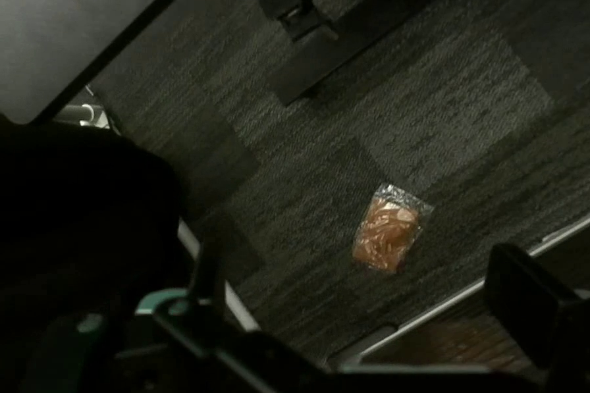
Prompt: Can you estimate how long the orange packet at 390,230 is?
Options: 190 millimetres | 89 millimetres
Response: 190 millimetres

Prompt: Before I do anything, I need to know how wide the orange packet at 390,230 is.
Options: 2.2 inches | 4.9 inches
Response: 4.9 inches

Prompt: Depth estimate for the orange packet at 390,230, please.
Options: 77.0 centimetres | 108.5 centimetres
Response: 108.5 centimetres

